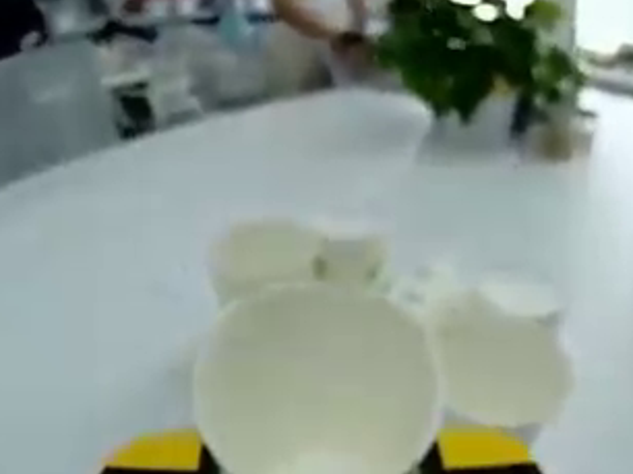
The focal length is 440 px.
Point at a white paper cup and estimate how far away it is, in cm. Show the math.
Location: (259, 251)
Endpoints: (210, 270), (322, 238)
Size in pixels = sqrt((322 - 210)^2 + (270 - 238)^2) = 116 px
True size: about 7.5 cm
Depth = focal length * true size / size in pixels = 440 * 7.5 / 116 = 28.4 cm
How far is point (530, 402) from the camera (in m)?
0.159
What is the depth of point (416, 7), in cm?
68.9
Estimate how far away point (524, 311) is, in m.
0.207
